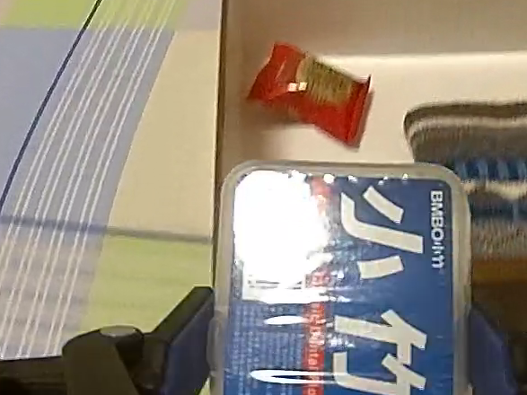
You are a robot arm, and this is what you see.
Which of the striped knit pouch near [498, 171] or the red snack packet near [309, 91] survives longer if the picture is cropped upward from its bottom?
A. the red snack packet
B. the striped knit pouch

A.

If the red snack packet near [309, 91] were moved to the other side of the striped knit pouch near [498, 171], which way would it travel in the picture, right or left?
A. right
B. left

A.

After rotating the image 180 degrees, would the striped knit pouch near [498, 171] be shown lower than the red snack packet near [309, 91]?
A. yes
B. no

B.

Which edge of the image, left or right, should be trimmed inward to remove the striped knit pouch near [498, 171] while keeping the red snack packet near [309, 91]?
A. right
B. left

A.

